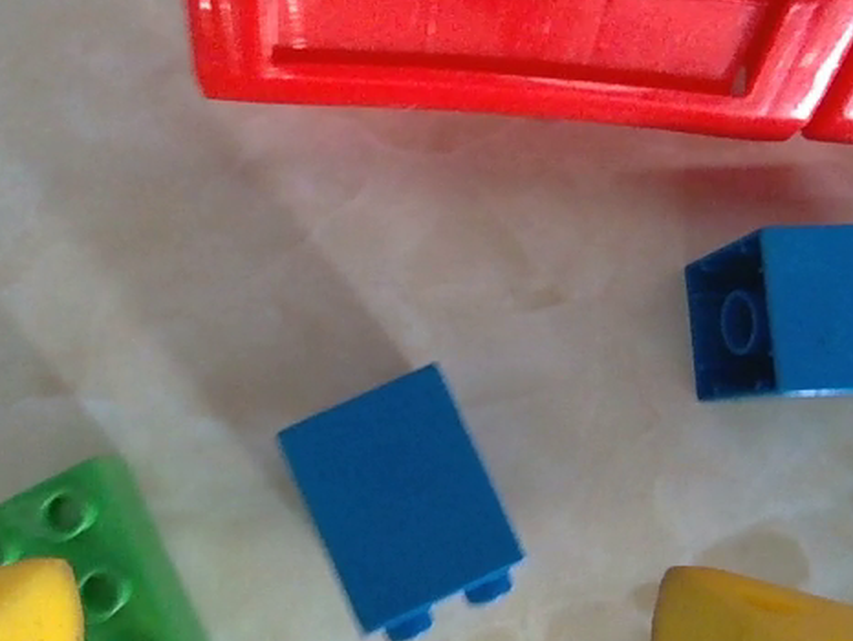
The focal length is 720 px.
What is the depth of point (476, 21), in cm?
13.2
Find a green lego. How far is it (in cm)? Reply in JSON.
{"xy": [101, 616], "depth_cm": 13.0}
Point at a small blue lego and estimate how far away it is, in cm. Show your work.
Pixel: (401, 500)
Opposite edges: (355, 398), (445, 597)
Size in the image = √((445 − 355)² + (597 − 398)²) = 218 px
Physical size ≈ 3.8 cm
Depth = focal length × physical size ÷ size in the image = 720 × 3.8 ÷ 218 = 12.6 cm
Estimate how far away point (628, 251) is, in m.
0.166
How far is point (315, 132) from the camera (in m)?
0.168
